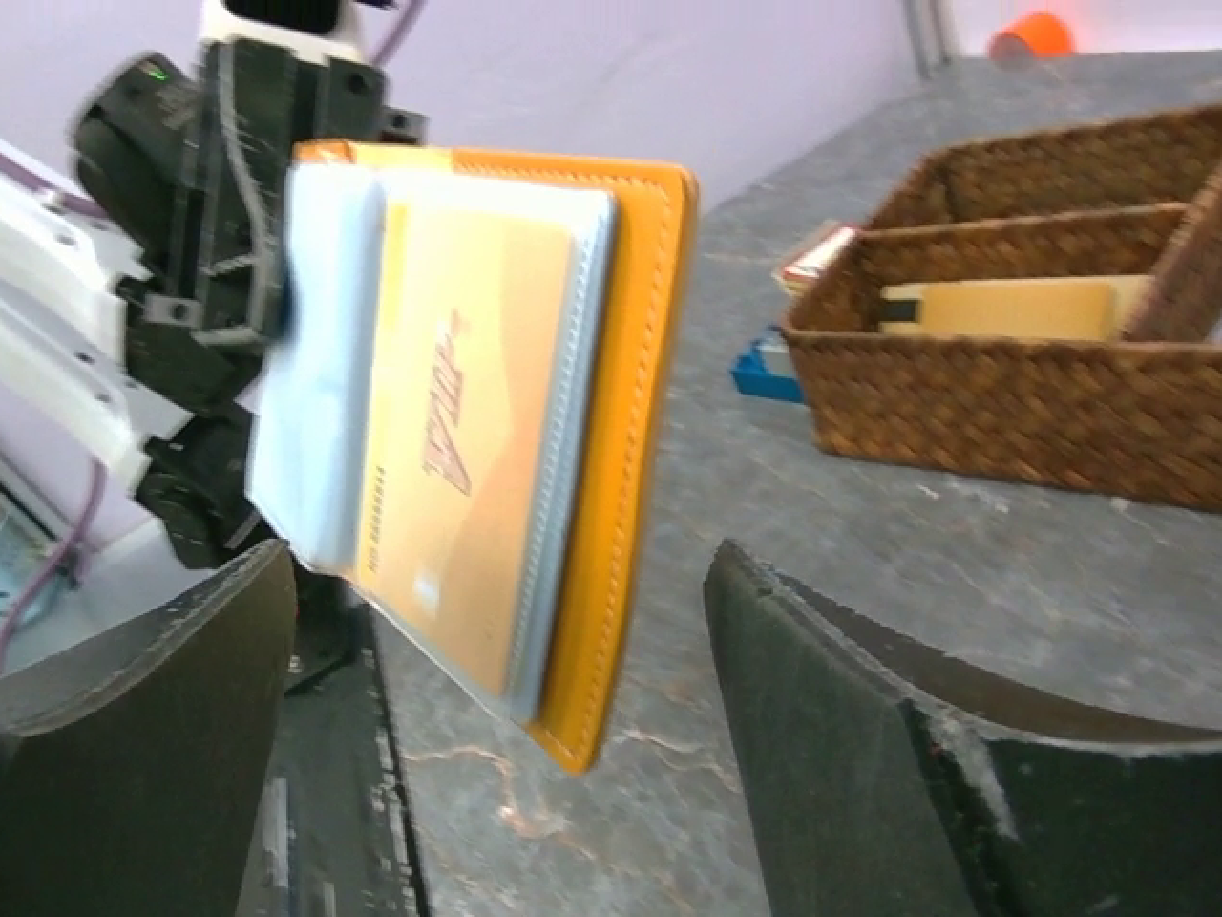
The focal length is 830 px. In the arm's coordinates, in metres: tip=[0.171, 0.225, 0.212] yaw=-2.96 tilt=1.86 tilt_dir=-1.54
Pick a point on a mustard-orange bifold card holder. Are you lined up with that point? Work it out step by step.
Mustard-orange bifold card holder: at (652, 186)
Spot straight below the gripper: (500, 554)
Offset right in the image ≈ 0.049 m
Offset up in the image ≈ -0.001 m
Image right, in the arm's axes = (cos(yaw), sin(yaw)) = (cos(-2.96), sin(-2.96)) = (-0.984, -0.181)
Image up, in the arm's axes = (-sin(yaw), cos(yaw)) = (0.181, -0.984)
Move = offset right × image right + offset up × image up = 0.049 × (-0.984, -0.181) + (-0.001) × (0.181, -0.984) = (-0.048, -0.008) m
New position = tip + move = (0.171, 0.225) + (-0.048, -0.008) = (0.123, 0.217) m
Distance to move = √((-0.048)² + (-0.008)²) = 0.049 m
Lined up (within 0.02 m)? 0.049 ≥ 0.02, so no
